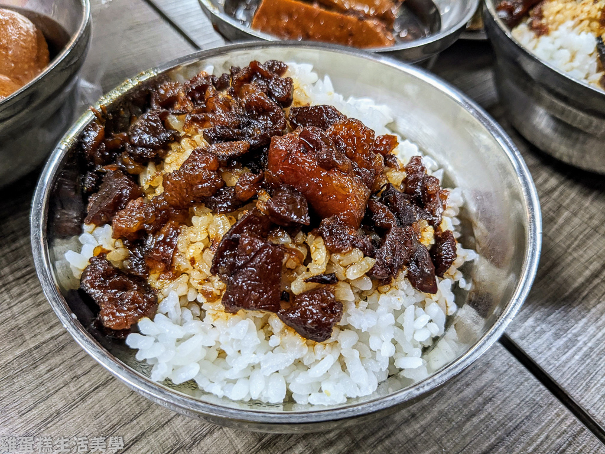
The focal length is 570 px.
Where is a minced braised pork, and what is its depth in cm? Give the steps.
Location: (267, 175)
Opposite edges: (85, 178), (451, 233)
Span in the image = sqrt((451 - 85)**2 + (233 - 178)**2) = 370 px
Real span ~ 9.3 cm
Depth = focal length * real span / span in the image = 570 * 9.3 / 370 = 14.3 cm
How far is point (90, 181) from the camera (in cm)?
15.4
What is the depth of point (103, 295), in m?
0.135
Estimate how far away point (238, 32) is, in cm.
20.2
